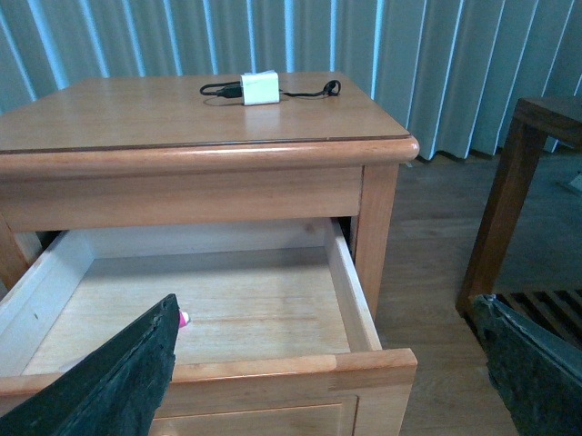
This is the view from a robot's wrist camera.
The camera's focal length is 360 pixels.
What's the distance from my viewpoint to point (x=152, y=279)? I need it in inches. 18.9
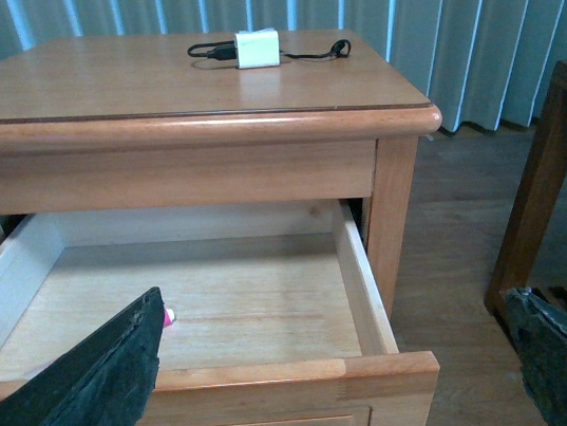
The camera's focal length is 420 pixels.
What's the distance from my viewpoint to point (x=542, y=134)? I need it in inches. 25.0
